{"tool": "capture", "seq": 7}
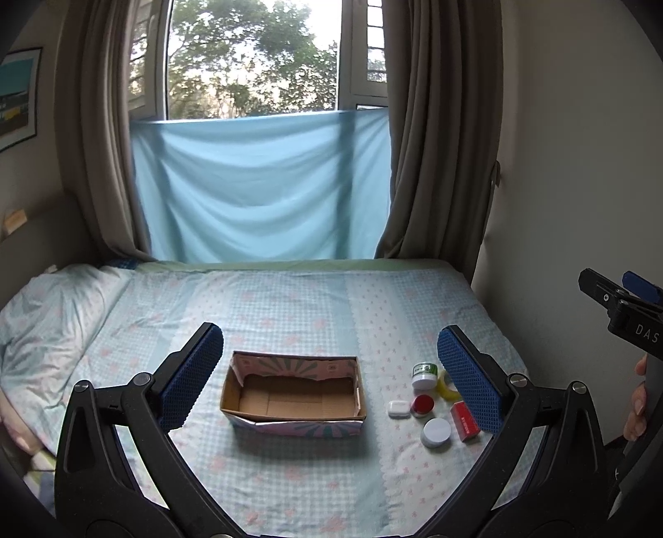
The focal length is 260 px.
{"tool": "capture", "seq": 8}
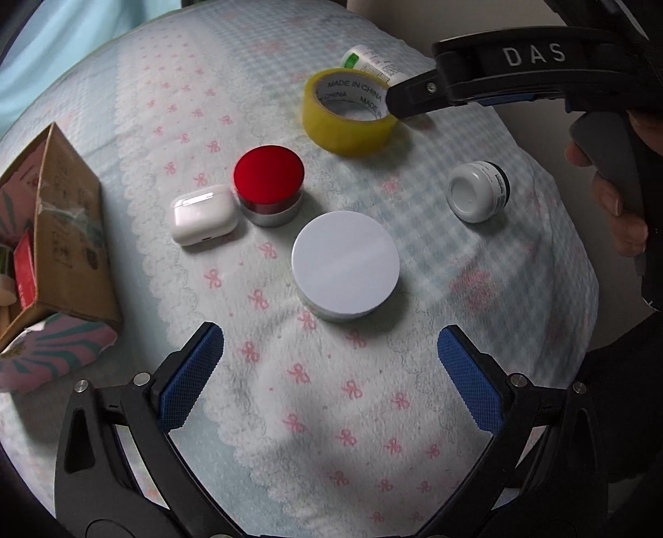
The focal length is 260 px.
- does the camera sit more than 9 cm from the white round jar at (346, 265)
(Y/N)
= Y
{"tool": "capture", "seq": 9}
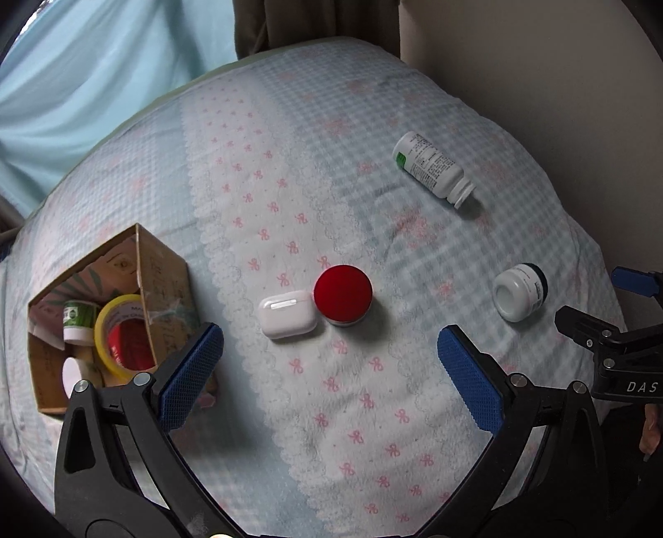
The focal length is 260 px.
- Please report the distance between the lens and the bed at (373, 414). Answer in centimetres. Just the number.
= 20.6
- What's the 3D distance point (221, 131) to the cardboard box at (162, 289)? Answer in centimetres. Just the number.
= 30.0
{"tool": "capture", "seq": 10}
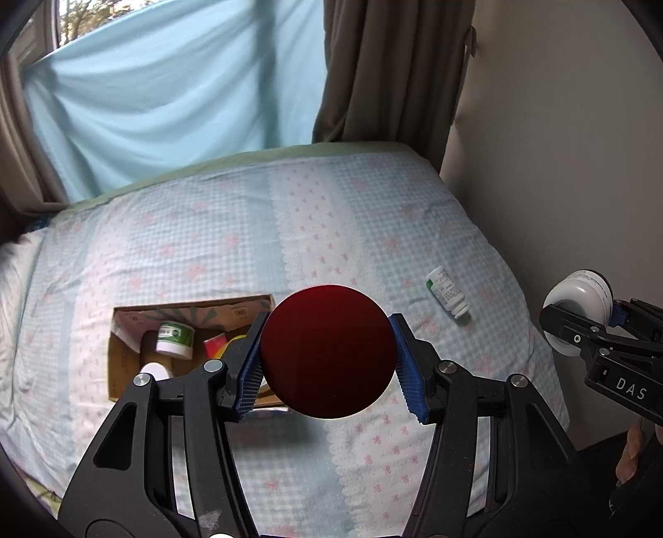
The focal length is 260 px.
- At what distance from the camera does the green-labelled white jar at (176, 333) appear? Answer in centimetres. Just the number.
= 35.8
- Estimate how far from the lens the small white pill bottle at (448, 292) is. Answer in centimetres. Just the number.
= 45.2
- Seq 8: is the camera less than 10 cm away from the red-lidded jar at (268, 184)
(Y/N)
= N
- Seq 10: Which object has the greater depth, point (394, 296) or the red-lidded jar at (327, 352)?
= point (394, 296)
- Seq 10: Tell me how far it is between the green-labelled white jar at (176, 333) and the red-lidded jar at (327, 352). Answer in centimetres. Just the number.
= 38.6
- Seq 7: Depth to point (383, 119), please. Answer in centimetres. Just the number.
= 101.4
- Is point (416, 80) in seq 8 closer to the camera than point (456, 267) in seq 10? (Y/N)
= Y
